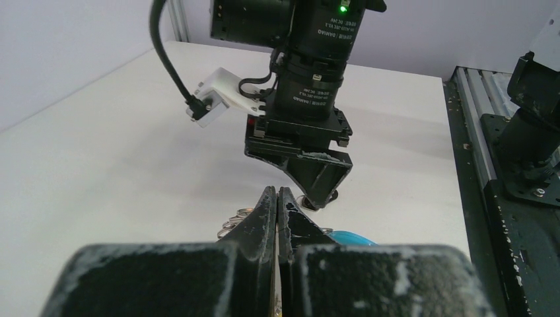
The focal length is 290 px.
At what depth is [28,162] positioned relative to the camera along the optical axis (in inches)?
16.01

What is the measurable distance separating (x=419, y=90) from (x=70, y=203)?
619 mm

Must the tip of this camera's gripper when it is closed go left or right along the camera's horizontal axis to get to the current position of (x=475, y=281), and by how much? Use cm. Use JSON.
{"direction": "right", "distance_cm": 2.4}

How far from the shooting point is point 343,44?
0.219 metres

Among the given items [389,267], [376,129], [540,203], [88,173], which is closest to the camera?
[389,267]

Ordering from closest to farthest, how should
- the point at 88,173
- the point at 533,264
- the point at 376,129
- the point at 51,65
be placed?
the point at 533,264 < the point at 88,173 < the point at 376,129 < the point at 51,65

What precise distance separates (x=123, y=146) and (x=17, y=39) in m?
0.250

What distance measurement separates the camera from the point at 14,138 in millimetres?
447

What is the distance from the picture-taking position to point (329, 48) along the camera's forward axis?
0.219 m

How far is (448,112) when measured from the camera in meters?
0.531

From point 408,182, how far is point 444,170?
0.213 ft

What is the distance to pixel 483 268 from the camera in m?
0.305

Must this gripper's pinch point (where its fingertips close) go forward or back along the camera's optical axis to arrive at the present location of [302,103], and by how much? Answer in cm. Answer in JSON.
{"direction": "forward", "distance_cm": 9.6}

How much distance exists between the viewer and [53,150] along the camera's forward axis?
1.402 ft

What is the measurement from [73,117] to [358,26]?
1.655 feet

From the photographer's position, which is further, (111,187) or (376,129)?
(376,129)

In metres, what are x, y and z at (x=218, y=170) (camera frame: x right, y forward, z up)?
(-0.089, 0.401, -0.013)

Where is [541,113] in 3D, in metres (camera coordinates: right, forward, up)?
(0.308, 0.335, 0.057)

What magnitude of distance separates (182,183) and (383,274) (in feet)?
1.240

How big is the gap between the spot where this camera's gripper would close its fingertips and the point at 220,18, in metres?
0.130

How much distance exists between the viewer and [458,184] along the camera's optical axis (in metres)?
0.381

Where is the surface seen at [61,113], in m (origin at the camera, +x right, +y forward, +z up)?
(-0.394, 0.502, 0.085)

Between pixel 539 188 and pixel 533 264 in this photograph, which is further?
pixel 539 188

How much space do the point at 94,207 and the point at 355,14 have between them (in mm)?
359

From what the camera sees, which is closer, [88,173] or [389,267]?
[389,267]

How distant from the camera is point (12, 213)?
34.0cm

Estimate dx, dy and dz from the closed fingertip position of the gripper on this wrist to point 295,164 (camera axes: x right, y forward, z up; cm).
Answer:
(1.5, 12.2, 1.4)
